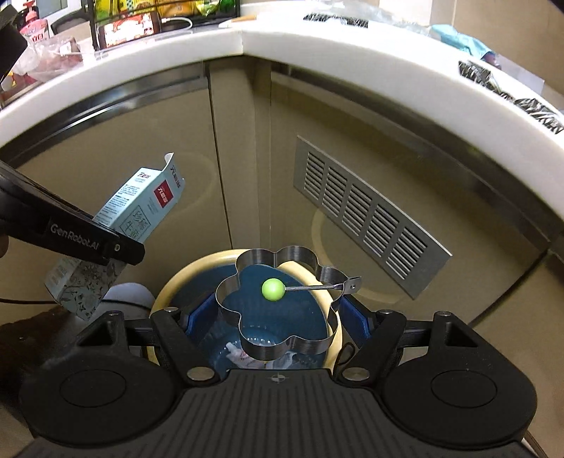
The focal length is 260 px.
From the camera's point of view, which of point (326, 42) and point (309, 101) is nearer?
point (326, 42)

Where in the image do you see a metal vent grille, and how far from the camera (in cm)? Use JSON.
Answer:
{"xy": [366, 215], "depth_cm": 28.1}

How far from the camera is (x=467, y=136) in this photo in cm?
12.9

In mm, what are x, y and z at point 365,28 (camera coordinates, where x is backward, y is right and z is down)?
(-174, 77, -187)

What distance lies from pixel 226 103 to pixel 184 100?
65 millimetres

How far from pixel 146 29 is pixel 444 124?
0.683 m

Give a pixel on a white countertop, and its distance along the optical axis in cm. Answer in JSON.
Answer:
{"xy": [352, 53], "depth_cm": 17.0}

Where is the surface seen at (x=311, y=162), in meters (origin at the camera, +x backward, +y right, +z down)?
(-0.324, 0.040, -0.093)

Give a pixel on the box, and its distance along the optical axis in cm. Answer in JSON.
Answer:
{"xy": [140, 208], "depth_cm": 18.8}

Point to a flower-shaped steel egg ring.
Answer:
(317, 271)

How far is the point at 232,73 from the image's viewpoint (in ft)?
1.043

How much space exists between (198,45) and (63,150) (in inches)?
8.52

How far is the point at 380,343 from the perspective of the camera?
0.071 meters

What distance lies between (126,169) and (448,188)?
15.04 inches

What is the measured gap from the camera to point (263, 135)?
39.5 centimetres

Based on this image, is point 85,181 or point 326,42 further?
point 85,181

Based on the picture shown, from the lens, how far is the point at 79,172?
0.271 metres

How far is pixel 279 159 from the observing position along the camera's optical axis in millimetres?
385

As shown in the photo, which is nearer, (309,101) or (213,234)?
(309,101)

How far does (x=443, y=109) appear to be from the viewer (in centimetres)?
13.5

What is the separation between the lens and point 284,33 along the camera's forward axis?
21.6 centimetres
